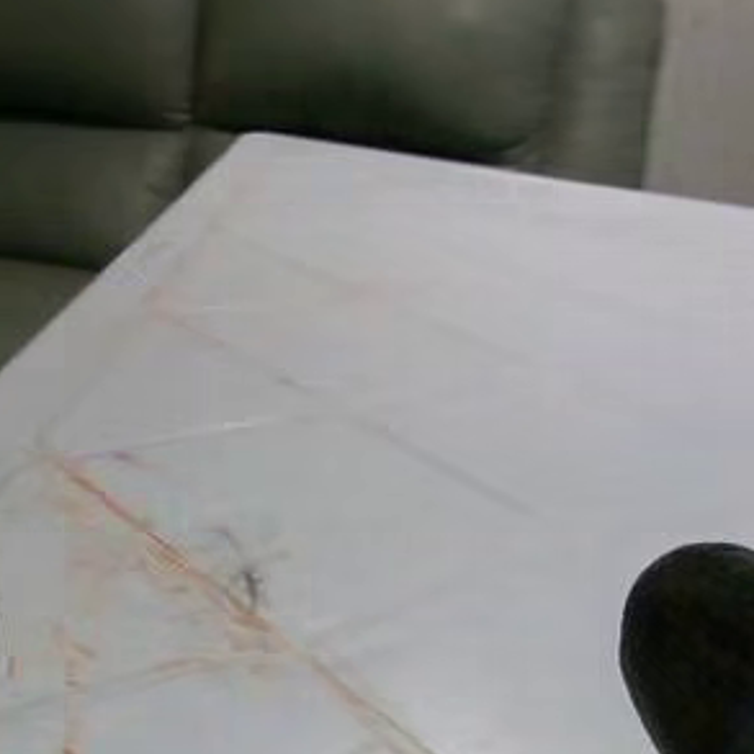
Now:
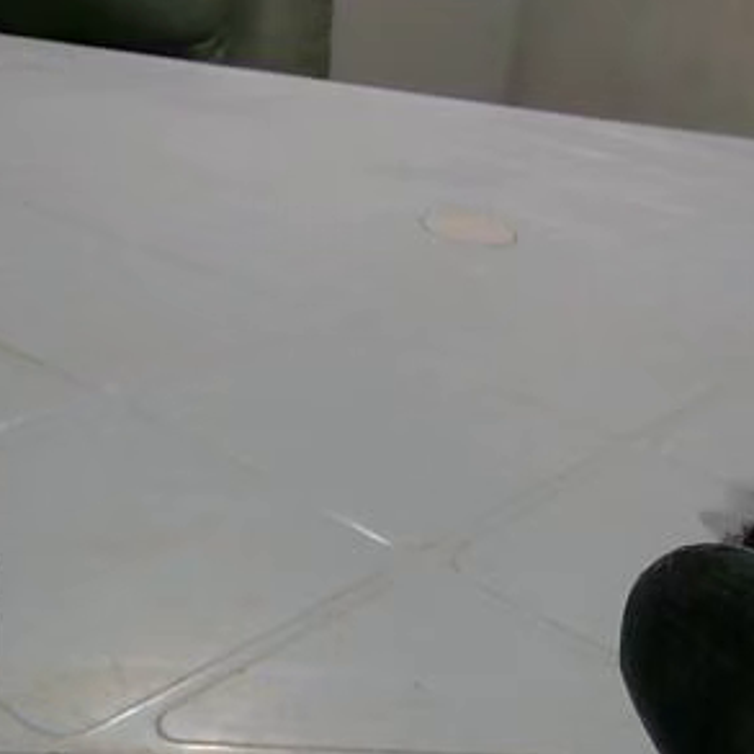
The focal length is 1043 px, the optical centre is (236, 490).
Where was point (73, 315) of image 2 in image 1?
[527, 452]
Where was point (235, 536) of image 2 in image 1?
out of view
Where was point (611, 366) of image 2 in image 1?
out of view
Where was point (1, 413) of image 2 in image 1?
[494, 555]
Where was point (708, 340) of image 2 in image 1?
out of view
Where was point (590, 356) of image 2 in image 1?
out of view
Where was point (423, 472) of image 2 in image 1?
out of view
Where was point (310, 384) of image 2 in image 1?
out of view
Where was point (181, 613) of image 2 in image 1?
out of view
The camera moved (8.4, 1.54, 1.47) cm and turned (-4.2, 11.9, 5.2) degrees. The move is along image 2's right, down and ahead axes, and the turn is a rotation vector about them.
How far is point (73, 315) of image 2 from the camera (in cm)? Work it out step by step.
Match in image 1: (527, 452)
Lens distortion: small
Corrected for the turn = (527, 452) rotated by (4.2, -11.9, -5.2) degrees = (297, 362)
Disparity in x = 297 - 73 = 224 px
Pixels from centre = 297 - 236 = 61 px
Depth = (focal length * move right - pixels from centre * move ahead) / disparity = (1043 * 8.4 - 61 * 1.47) / 224 = (8761.2 - 89.67) / 224 = 8671.53 / 224 = 38.7 cm
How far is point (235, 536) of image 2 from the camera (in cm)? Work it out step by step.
Match in image 1: out of view, so can't triangulate
Depth by eye ~ 27.7 cm
